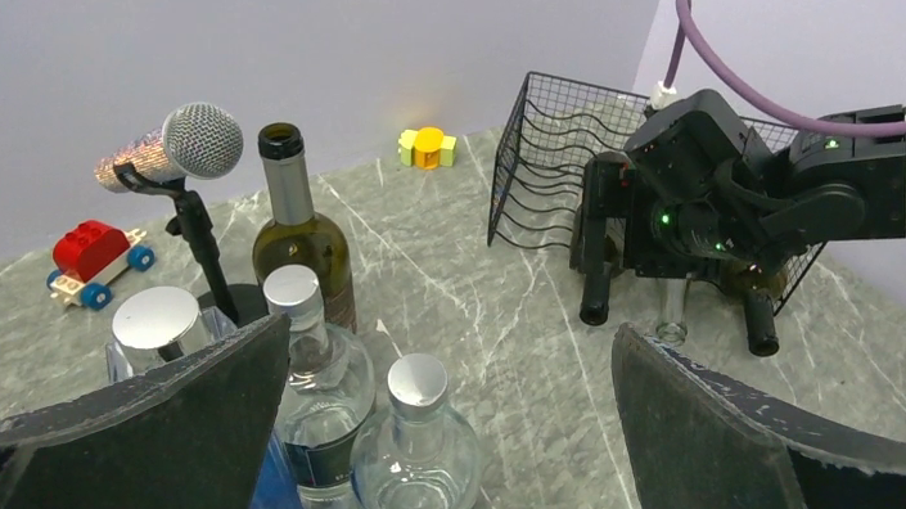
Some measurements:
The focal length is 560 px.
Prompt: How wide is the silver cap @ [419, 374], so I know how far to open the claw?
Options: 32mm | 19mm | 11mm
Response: 32mm

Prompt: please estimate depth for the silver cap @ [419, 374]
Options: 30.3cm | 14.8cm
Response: 30.3cm

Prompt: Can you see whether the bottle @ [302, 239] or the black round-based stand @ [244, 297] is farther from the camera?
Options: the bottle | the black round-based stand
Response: the black round-based stand

